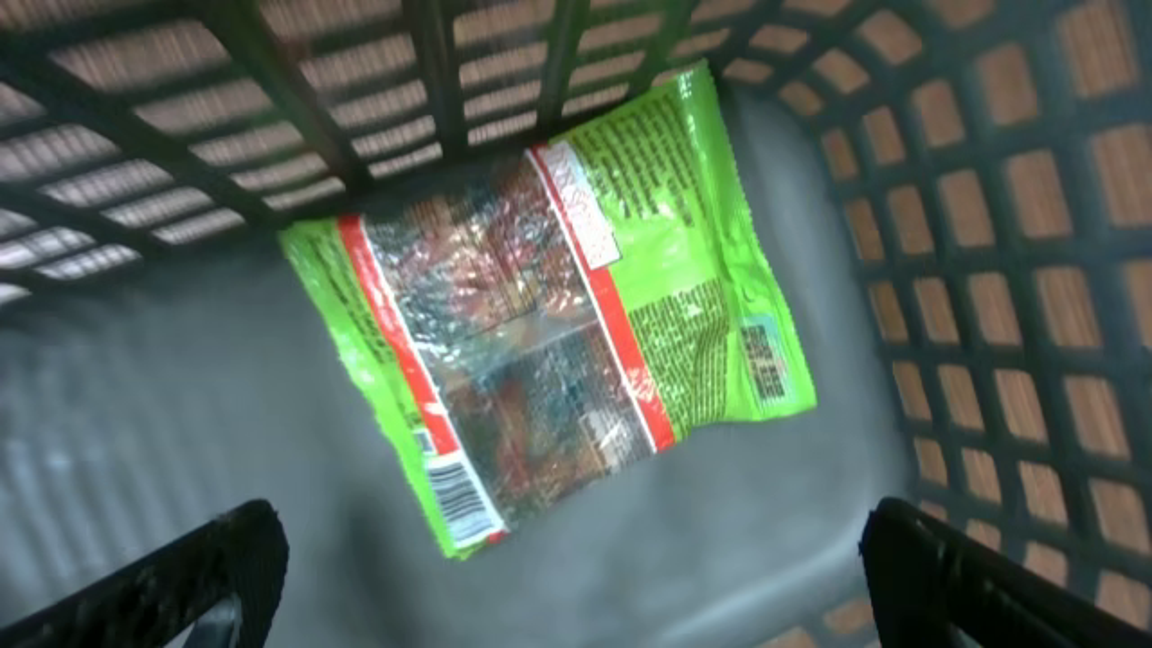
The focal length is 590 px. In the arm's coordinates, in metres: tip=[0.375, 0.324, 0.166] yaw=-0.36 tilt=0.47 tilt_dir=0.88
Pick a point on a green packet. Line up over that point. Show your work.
Green packet: at (553, 308)
Going straight down, the gripper lands at: (520, 410)
Offset right in the image ≈ 0.011 m
Offset up in the image ≈ 0.038 m
Image right, in the arm's axes = (cos(yaw), sin(yaw)) = (cos(-0.36), sin(-0.36)) = (0.936, -0.352)
Image up, in the arm's axes = (-sin(yaw), cos(yaw)) = (0.352, 0.936)
Move = offset right × image right + offset up × image up = 0.011 × (0.936, -0.352) + 0.038 × (0.352, 0.936) = (0.024, 0.032) m
Target = tip + move = (0.375, 0.324) + (0.024, 0.032) = (0.399, 0.356) m
Distance to move = √(0.024² + 0.032²) = 0.040 m
Lined up already (within 0.02 m)? 0.040 ≥ 0.02, so no
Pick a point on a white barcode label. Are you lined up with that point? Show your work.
White barcode label: at (458, 488)
Going straight down, the gripper lands at: (520, 410)
Offset right in the image ≈ -0.023 m
Offset up in the image ≈ -0.029 m
Image right, in the arm's axes = (cos(yaw), sin(yaw)) = (cos(-0.36), sin(-0.36)) = (0.936, -0.352)
Image up, in the arm's axes = (-sin(yaw), cos(yaw)) = (0.352, 0.936)
Move = offset right × image right + offset up × image up = -0.023 × (0.936, -0.352) + (-0.029) × (0.352, 0.936) = (-0.032, -0.019) m
Target = tip + move = (0.375, 0.324) + (-0.032, -0.019) = (0.343, 0.305) m
Distance to move = √((-0.032)² + (-0.019)²) = 0.037 m
Lined up (within 0.02 m)? 0.037 ≥ 0.02, so no
